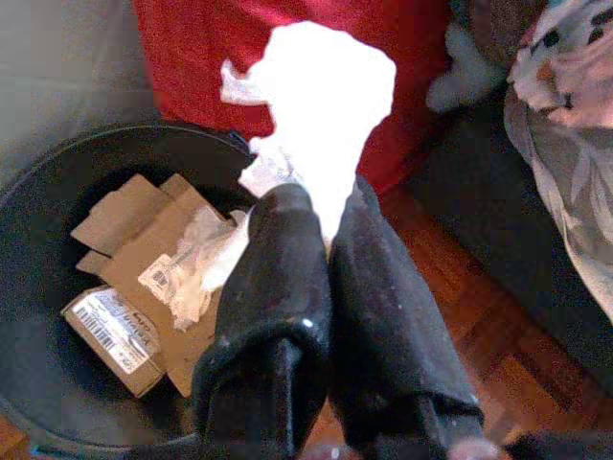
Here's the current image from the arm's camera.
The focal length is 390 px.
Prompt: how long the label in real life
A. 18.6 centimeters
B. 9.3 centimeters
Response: B.

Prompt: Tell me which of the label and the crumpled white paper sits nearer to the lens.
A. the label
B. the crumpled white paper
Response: B.

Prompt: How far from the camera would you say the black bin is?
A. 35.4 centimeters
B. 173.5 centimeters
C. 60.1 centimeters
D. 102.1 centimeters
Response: A.

